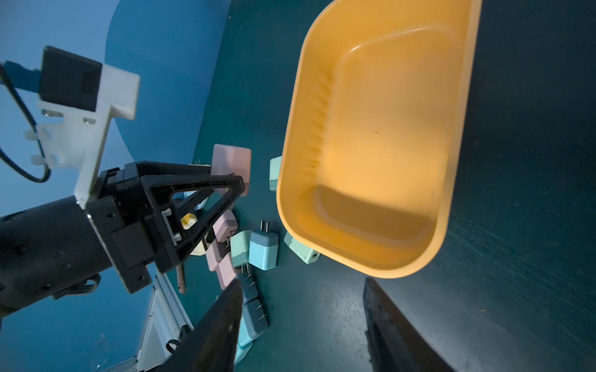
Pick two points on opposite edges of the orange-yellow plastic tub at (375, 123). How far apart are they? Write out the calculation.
Real size ~ 16.5 cm
Edges: (289, 116), (460, 143)
Size in the image = sqrt((460 - 289)**2 + (143 - 116)**2) = 173 px
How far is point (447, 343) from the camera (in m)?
0.18
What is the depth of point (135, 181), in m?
0.14
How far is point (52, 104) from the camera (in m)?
0.12
